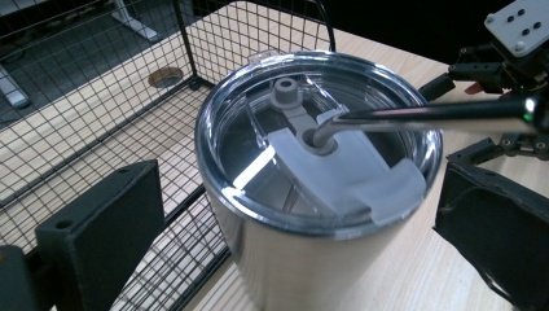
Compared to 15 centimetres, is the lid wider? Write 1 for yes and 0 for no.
0

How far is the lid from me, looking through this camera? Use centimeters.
8.9 centimetres

